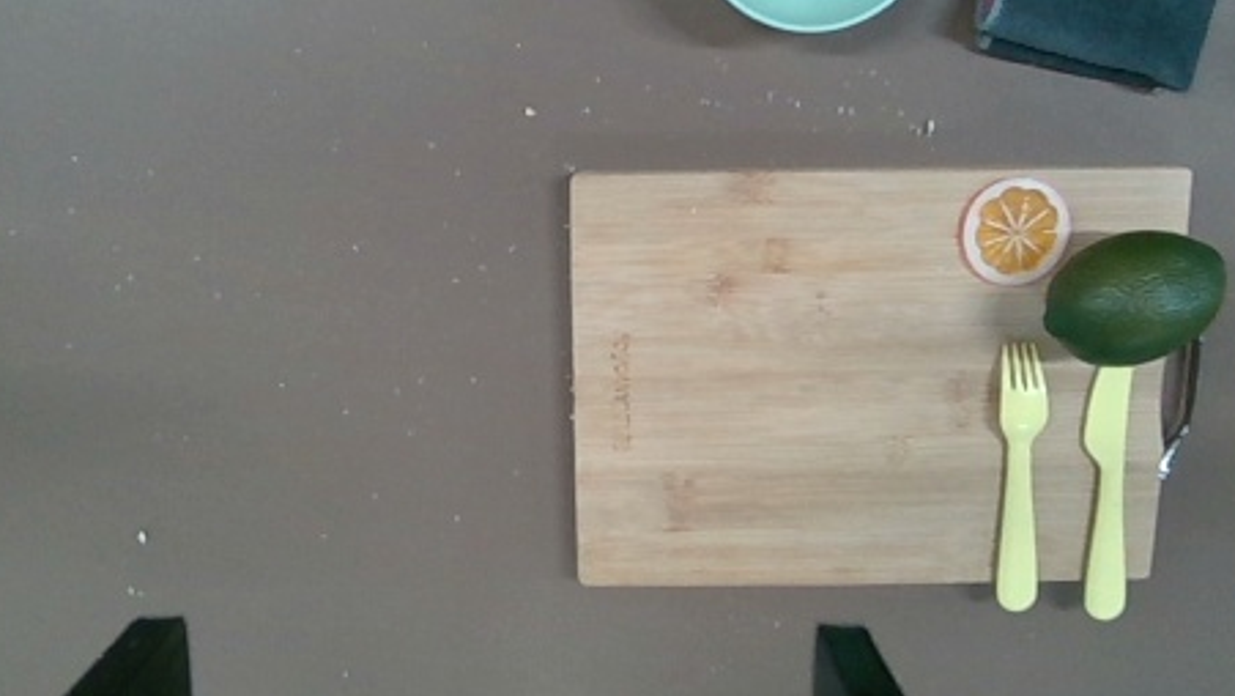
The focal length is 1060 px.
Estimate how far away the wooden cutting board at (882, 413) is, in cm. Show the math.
True span: about 23.6 cm
Endpoints: (879, 170), (885, 581)
Span in the image = sqrt((885 - 879)^2 + (581 - 170)^2) = 411 px
Depth = focal length * true span / span in the image = 1060 * 23.6 / 411 = 60.9 cm
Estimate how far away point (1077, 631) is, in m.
0.621
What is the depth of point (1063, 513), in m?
0.592
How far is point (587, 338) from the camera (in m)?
0.580
